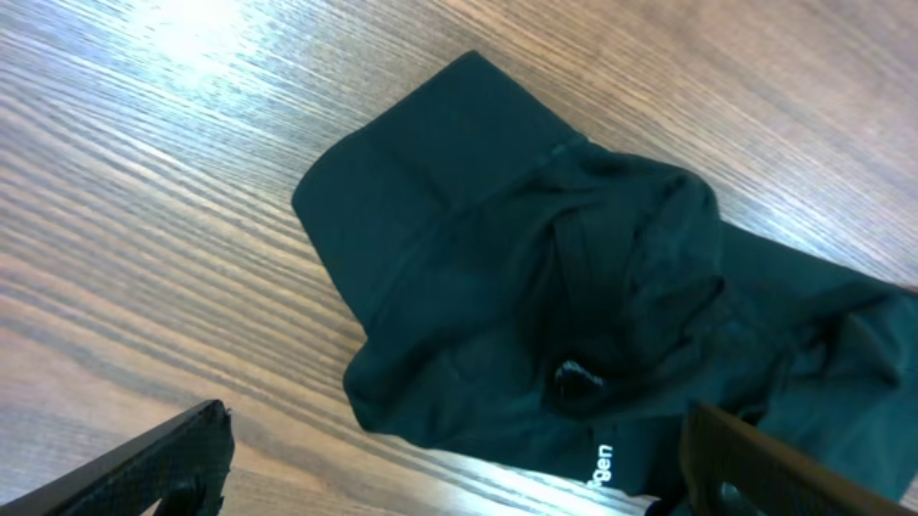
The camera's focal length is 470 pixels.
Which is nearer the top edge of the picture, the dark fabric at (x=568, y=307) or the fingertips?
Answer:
the dark fabric at (x=568, y=307)
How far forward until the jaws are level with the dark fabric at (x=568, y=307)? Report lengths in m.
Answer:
0.124
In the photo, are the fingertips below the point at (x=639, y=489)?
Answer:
no
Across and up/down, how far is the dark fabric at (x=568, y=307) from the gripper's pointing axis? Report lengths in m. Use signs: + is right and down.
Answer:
(0.054, 0.049)
